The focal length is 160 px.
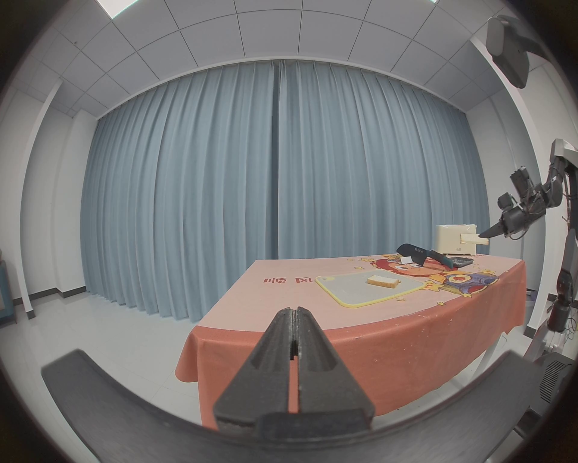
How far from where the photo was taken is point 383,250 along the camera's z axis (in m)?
1.308

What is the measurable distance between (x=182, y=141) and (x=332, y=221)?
5.305 ft

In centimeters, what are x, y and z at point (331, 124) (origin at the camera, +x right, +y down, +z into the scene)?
(40.4, -100.9, 127.4)

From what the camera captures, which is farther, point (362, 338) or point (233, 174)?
point (233, 174)

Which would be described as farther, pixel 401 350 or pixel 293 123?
pixel 293 123

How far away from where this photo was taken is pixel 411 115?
1277 mm

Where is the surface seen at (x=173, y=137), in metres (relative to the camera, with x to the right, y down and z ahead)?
(-1.161, -0.952, 1.219)

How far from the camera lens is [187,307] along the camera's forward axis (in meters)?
1.261

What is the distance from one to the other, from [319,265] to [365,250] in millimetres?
850

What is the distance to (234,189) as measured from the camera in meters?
1.259

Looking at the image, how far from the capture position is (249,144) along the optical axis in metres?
1.248

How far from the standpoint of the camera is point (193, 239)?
127.0cm

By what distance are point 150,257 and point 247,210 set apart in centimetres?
111.8

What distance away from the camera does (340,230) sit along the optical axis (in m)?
1.281

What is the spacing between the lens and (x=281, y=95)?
123.2 cm

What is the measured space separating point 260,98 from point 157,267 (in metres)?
1.953

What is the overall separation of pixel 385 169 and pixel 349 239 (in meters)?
0.768

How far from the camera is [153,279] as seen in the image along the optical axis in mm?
1246

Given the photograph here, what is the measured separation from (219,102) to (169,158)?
75.6 cm

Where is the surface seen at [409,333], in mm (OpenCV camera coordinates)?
(191, 161, 182)
